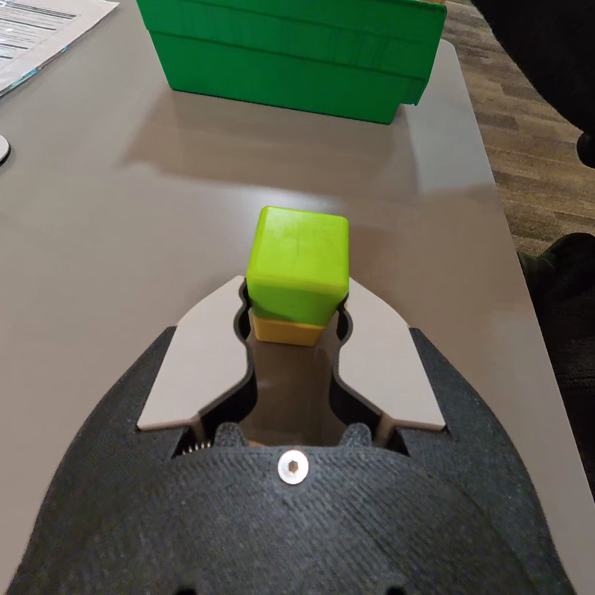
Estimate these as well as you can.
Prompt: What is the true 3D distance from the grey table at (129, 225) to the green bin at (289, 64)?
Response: 0.229 meters.

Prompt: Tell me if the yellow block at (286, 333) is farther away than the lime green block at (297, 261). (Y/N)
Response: Y.

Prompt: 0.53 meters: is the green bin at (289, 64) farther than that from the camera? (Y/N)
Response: N.

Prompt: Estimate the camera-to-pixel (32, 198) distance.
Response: 0.204 meters.

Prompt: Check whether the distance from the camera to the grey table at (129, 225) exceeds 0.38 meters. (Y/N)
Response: N.

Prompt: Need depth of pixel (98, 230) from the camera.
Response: 0.197 meters.

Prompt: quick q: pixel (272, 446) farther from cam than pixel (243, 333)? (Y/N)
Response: Y.

